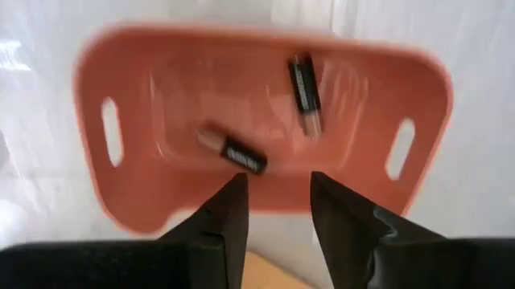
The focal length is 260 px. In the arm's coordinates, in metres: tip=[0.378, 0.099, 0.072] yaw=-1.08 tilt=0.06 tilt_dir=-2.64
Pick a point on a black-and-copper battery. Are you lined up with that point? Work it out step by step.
Black-and-copper battery: at (301, 68)
Spot straight below the gripper: (273, 133)
Offset right in the image ≈ 0.013 m
Offset up in the image ≈ 0.042 m
Image right, in the arm's axes = (cos(yaw), sin(yaw)) = (cos(-1.08), sin(-1.08)) = (0.471, -0.882)
Image up, in the arm's axes = (-sin(yaw), cos(yaw)) = (0.882, 0.471)
Move = offset right × image right + offset up × image up = 0.013 × (0.471, -0.882) + 0.042 × (0.882, 0.471) = (0.043, 0.008) m
Target = tip + move = (0.378, 0.099) + (0.043, 0.008) = (0.421, 0.107) m
Length of the move = √(0.043² + 0.008²) = 0.044 m
Lined up (within 0.02 m)? 0.044 ≥ 0.02, so no
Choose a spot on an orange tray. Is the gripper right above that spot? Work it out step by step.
Orange tray: at (170, 71)
Spot straight below the gripper: (273, 133)
Offset right in the image ≈ -0.058 m
Offset up in the image ≈ 0.040 m
Image right, in the arm's axes = (cos(yaw), sin(yaw)) = (cos(-1.08), sin(-1.08)) = (0.471, -0.882)
Image up, in the arm's axes = (-sin(yaw), cos(yaw)) = (0.882, 0.471)
Move = offset right × image right + offset up × image up = -0.058 × (0.471, -0.882) + 0.040 × (0.882, 0.471) = (0.008, 0.070) m
Target = tip + move = (0.378, 0.099) + (0.008, 0.070) = (0.386, 0.169) m
Length of the move = √(0.008² + 0.070²) = 0.070 m
Lined up (within 0.02 m)? 0.070 ≥ 0.02, so no
